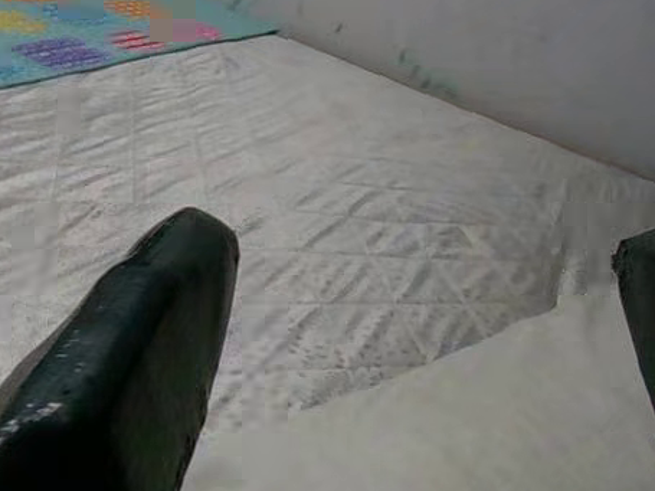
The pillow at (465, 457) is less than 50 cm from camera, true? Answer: yes
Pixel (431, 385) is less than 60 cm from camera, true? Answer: yes
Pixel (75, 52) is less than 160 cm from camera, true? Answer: yes
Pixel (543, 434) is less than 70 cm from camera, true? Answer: yes
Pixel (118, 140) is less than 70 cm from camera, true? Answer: no
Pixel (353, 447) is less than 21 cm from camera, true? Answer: no
